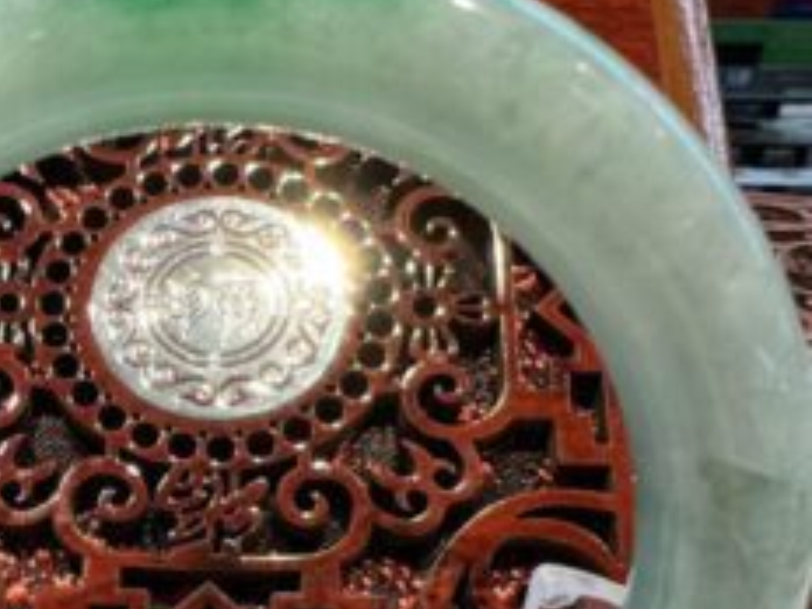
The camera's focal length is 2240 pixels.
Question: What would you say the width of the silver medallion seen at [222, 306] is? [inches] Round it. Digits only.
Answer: 1

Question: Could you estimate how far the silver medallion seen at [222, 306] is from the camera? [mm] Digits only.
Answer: 233

